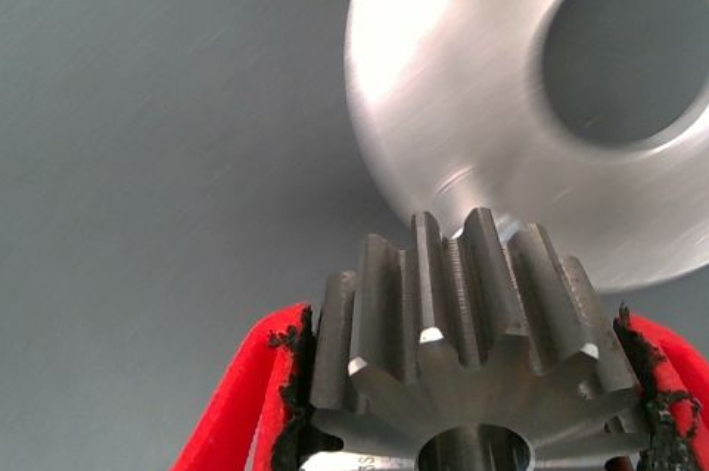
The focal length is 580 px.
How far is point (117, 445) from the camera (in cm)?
20.5
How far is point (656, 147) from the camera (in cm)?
15.7
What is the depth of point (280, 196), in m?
0.16
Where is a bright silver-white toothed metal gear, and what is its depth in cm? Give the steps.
Position in the image: (476, 387)
Edges: (314, 374), (633, 374)
Size in pixels = 633 - 314 = 319 px
True size: about 4.3 cm
Depth = focal length * true size / size in pixels = 580 * 4.3 / 319 = 7.8 cm
